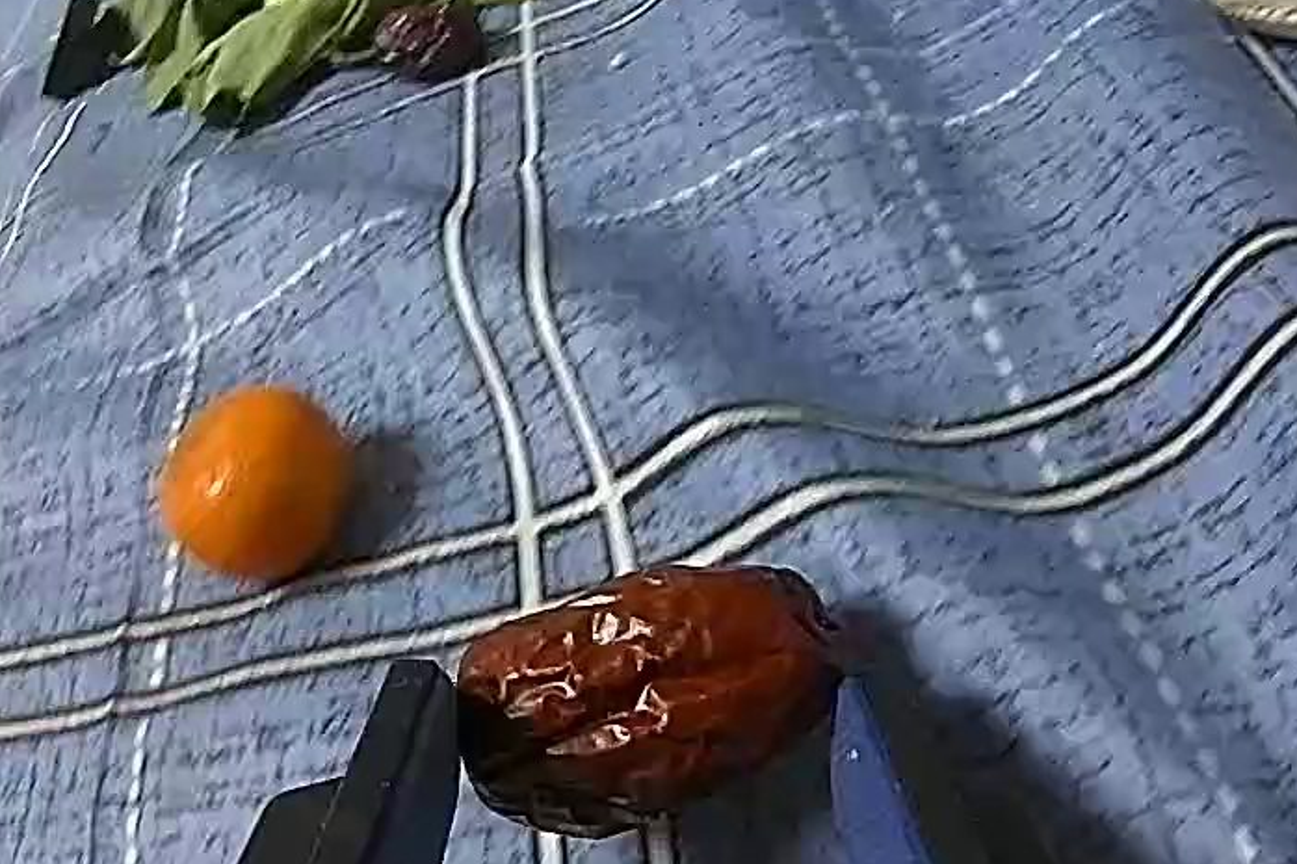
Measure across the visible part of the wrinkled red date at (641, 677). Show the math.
Physical size ≈ 2.6 cm
Edge pixels: (604, 584), (691, 803)
Size in the image = √((691 − 604)² + (803 − 584)²) = 236 px
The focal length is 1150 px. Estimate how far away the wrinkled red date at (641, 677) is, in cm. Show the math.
Depth = focal length × physical size ÷ size in the image = 1150 × 2.6 ÷ 236 = 12.7 cm
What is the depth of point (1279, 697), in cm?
11.5
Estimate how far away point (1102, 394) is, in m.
0.155
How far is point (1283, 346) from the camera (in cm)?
13.1
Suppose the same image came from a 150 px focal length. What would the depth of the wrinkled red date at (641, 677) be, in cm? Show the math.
Depth = focal length × physical size ÷ size in the image = 150 × 2.6 ÷ 236 = 1.7 cm
